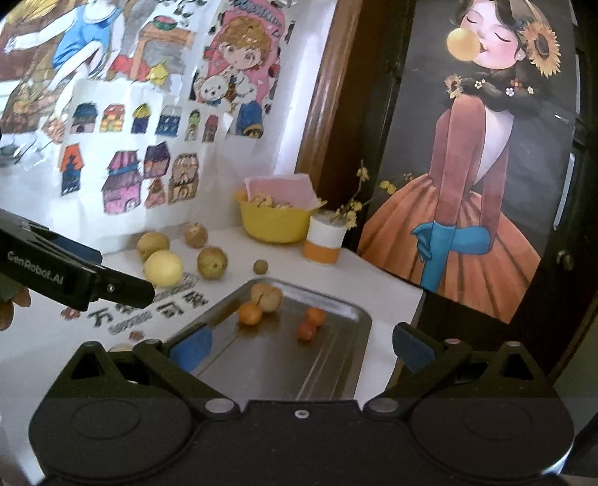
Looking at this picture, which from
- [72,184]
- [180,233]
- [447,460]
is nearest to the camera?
[447,460]

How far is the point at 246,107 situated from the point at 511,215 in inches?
31.09

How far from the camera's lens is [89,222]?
36.5 centimetres

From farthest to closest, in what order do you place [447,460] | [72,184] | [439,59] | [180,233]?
[439,59], [180,233], [72,184], [447,460]

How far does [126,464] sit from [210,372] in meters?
0.263

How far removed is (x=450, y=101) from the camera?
0.666 metres

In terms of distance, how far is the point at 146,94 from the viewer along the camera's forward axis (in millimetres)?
358

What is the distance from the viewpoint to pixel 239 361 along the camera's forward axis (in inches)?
11.73

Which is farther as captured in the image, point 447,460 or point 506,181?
point 506,181

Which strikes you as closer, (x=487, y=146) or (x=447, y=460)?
(x=447, y=460)

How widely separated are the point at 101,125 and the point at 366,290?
56.3cm

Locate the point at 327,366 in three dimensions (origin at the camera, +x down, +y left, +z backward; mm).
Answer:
(130, -31, -318)

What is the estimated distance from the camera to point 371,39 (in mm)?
658

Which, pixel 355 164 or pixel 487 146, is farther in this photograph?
pixel 355 164

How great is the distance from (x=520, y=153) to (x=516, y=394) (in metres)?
0.874

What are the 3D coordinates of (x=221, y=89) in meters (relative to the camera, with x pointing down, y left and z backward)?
(-0.352, 0.168, -0.498)

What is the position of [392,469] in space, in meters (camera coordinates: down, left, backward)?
(0.037, -0.016, -0.036)

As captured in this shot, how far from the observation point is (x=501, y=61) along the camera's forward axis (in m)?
0.534

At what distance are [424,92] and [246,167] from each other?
0.589 metres

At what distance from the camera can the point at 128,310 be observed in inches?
12.48

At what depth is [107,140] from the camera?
33.8cm

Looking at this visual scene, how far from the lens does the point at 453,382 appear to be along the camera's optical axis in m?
0.069

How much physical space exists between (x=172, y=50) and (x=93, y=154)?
22.9cm
